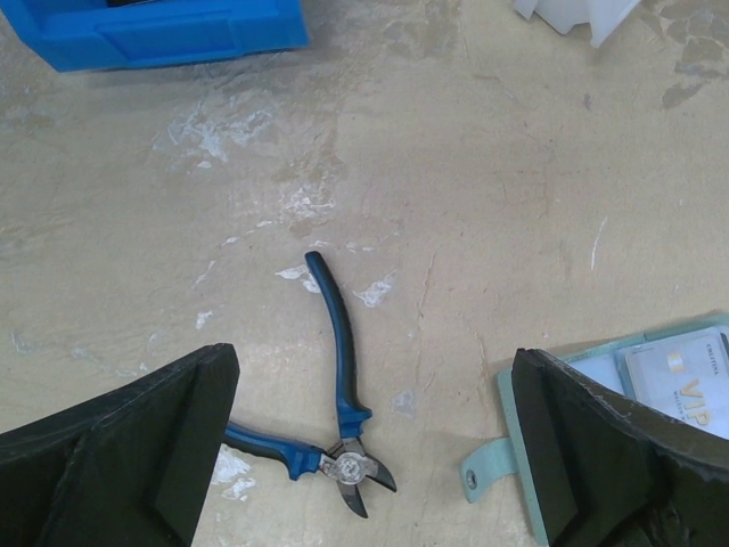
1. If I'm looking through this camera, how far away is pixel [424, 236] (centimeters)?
31.3
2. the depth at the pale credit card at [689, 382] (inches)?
10.9
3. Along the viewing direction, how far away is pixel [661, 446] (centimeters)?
7.2
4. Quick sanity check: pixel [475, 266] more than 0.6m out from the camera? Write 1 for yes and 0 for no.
0
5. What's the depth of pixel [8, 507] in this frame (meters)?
0.064
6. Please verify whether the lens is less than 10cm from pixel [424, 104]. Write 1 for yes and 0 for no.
0
